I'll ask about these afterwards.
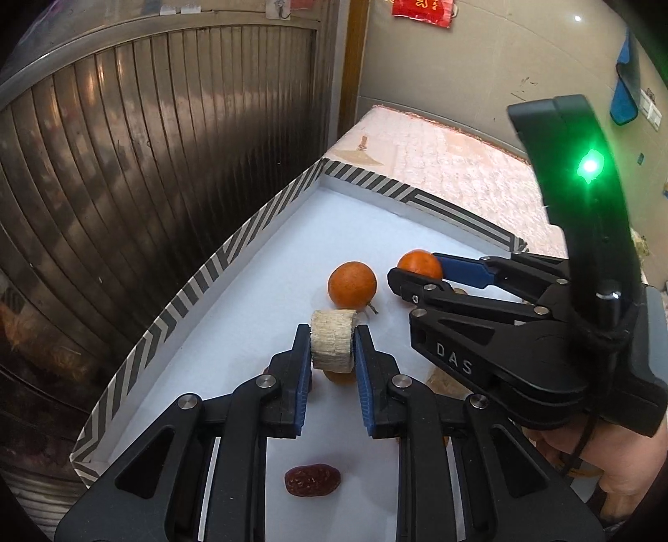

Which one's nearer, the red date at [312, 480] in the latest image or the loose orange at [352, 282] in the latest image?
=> The red date.
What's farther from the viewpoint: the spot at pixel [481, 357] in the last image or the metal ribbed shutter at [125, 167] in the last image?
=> The metal ribbed shutter at [125, 167] in the last image.
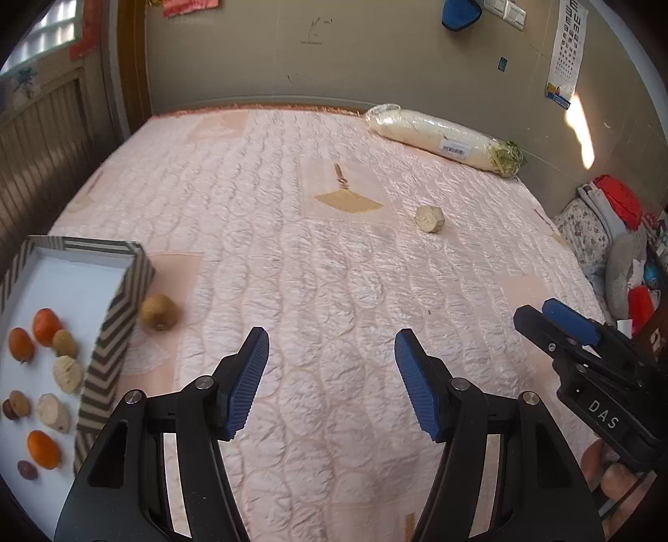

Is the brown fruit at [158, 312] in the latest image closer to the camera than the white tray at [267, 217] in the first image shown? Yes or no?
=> Yes.
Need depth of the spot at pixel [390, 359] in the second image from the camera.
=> 174 mm.
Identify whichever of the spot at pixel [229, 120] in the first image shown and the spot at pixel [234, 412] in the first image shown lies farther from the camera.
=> The spot at pixel [229, 120] in the first image shown.
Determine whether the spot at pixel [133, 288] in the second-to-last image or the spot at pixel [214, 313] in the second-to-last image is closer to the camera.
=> The spot at pixel [214, 313] in the second-to-last image.
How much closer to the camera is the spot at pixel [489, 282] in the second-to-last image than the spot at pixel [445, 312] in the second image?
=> 66 mm.
